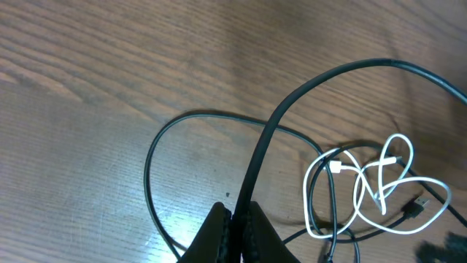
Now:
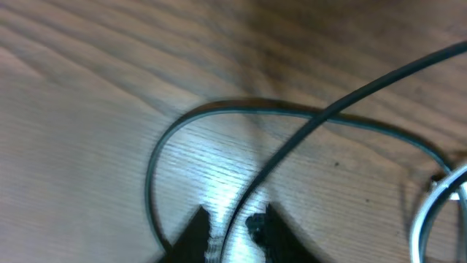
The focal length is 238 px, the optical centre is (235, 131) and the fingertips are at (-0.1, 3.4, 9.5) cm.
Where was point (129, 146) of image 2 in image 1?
[133, 143]
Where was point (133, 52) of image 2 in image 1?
[142, 86]
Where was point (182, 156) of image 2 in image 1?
[167, 149]
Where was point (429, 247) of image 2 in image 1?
[315, 198]
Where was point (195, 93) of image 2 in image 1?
[178, 109]
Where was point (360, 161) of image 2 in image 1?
[273, 148]
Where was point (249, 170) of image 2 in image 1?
[210, 156]
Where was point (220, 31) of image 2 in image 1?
[193, 75]
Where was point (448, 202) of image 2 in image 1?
[323, 170]
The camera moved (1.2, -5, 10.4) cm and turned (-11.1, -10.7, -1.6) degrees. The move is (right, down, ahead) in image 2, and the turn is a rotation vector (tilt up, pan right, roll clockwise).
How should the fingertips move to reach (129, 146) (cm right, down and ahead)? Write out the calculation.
In image 1: (133, 143)
Lens distortion: small
Without the rotation = (133, 143) rotated by (11.1, 10.7, 1.6) degrees = (182, 95)
Parallax in x = 182 - 129 = 53 px
Pixels from centre = 182 - 235 = -53 px
Depth = (focal length × move right - pixels from centre × move ahead) / parallax = (238 × 1.2 - (-53) × 10.4) / 53 = (285.6 - (-551.2)) / 53 = 836.8 / 53 = 15.8 cm
Right of the camera = (x - centre x) × depth / focal length = (129 - 235) × 15.8 / 238 = -7.0 cm
Down from the camera = (y - centre y) × depth / focal length = (146 - 131) × 15.8 / 238 = 1.0 cm
From the fingertips = (right, down, depth) - fingertips = (-7.0, 1.0, 15.8) - (-0.1, 3.4, 9.5) = (-6.9, -2.4, 6.3) cm
Is that point where the fingertips would close? no
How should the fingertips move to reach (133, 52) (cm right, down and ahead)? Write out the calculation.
In image 1: (142, 86)
Lens distortion: small
Without the rotation = (142, 86) rotated by (11.1, 10.7, 1.6) degrees = (189, 38)
Parallax in x = 189 - 133 = 56 px
Pixels from centre = 189 - 235 = -46 px
Depth = (focal length × move right - pixels from centre × move ahead) / parallax = (238 × 1.2 - (-46) × 10.4) / 56 = (285.6 - (-478.4)) / 56 = 764 / 56 = 13.6 cm
Right of the camera = (x - centre x) × depth / focal length = (133 - 235) × 13.6 / 238 = -5.8 cm
Down from the camera = (y - centre y) × depth / focal length = (52 - 131) × 13.6 / 238 = -4.5 cm
From the fingertips = (right, down, depth) - fingertips = (-5.8, -4.5, 13.6) - (-0.1, 3.4, 9.5) = (-5.7, -7.9, 4.1) cm
Is that point where the fingertips would close? no
